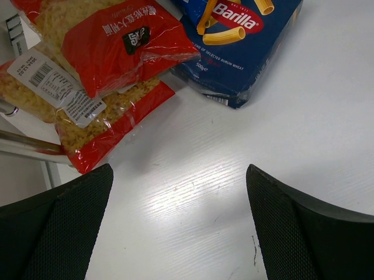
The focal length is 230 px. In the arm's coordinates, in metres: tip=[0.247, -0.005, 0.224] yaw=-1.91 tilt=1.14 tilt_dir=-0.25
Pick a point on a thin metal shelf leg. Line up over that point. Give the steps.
Thin metal shelf leg: pixel (26, 146)
Where the gripper would land: (212, 186)
Offset right in the image ≈ -0.184 m
Offset up in the image ≈ 0.034 m
Image right, in the arm's axes = (cos(yaw), sin(yaw)) = (cos(-1.91), sin(-1.91)) = (-0.333, -0.943)
Image up, in the arm's axes = (-sin(yaw), cos(yaw)) = (0.943, -0.333)
Move = offset right × image right + offset up × image up = -0.184 × (-0.333, -0.943) + 0.034 × (0.943, -0.333) = (0.093, 0.162) m
New position = tip + move = (0.247, -0.005) + (0.093, 0.162) = (0.340, 0.157) m
Distance to move = √(0.093² + 0.162²) = 0.187 m
Lined up before moving (within 0.02 m)? 0.187 ≥ 0.02, so no
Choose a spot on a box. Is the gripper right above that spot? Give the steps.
Box: pixel (245, 53)
Where the gripper would land: (212, 186)
Offset right in the image ≈ 0.057 m
Offset up in the image ≈ 0.177 m
Image right, in the arm's axes = (cos(yaw), sin(yaw)) = (cos(-1.91), sin(-1.91)) = (-0.333, -0.943)
Image up, in the arm's axes = (-sin(yaw), cos(yaw)) = (0.943, -0.333)
Move = offset right × image right + offset up × image up = 0.057 × (-0.333, -0.943) + 0.177 × (0.943, -0.333) = (0.148, -0.113) m
New position = tip + move = (0.247, -0.005) + (0.148, -0.113) = (0.395, -0.118) m
Distance to move = √(0.148² + (-0.113)²) = 0.186 m
Lined up (within 0.02 m)? 0.186 ≥ 0.02, so no
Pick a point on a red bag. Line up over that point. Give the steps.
Red bag: pixel (117, 40)
Where the gripper would land: (212, 186)
Offset right in the image ≈ -0.092 m
Offset up in the image ≈ 0.157 m
Image right, in the arm's axes = (cos(yaw), sin(yaw)) = (cos(-1.91), sin(-1.91)) = (-0.333, -0.943)
Image up, in the arm's axes = (-sin(yaw), cos(yaw)) = (0.943, -0.333)
Move = offset right × image right + offset up × image up = -0.092 × (-0.333, -0.943) + 0.157 × (0.943, -0.333) = (0.179, 0.034) m
New position = tip + move = (0.247, -0.005) + (0.179, 0.034) = (0.426, 0.029) m
Distance to move = √(0.179² + 0.034²) = 0.182 m
Lined up before moving (within 0.02 m)? 0.182 ≥ 0.02, so no
